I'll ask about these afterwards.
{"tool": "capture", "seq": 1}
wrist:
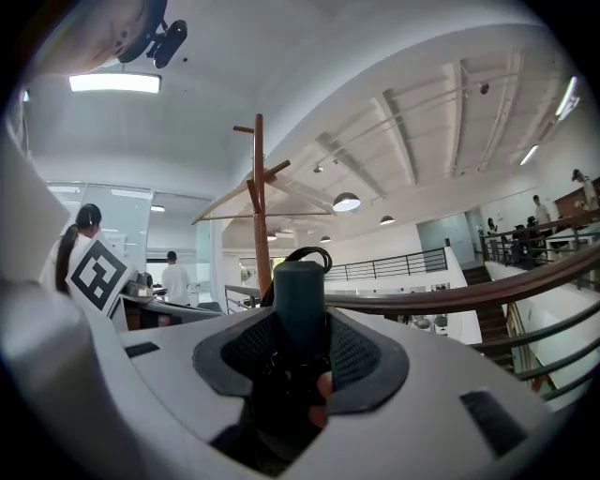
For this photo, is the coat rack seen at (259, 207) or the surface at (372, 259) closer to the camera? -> the coat rack seen at (259, 207)
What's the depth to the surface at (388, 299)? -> 0.48m
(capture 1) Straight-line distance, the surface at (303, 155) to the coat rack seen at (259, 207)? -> 3.30m
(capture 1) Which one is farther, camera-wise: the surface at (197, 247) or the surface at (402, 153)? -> the surface at (402, 153)
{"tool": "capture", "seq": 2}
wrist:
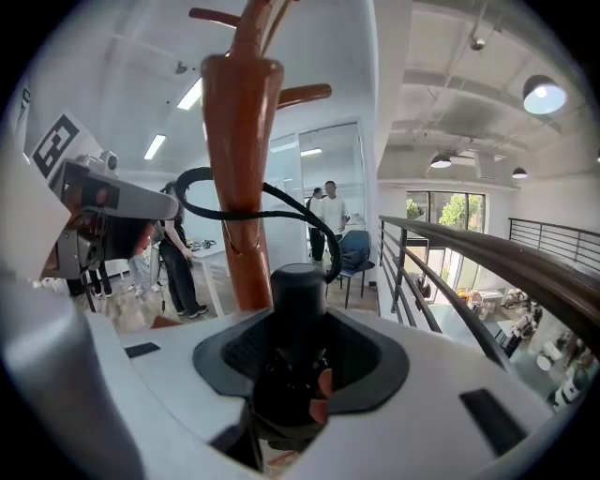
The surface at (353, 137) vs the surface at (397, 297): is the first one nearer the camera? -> no
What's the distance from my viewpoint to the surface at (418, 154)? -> 3.49m
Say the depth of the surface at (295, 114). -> 1.94m
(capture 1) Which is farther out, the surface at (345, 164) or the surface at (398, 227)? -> the surface at (398, 227)
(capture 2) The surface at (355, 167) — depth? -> 1.96m
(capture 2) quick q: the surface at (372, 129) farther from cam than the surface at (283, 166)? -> no
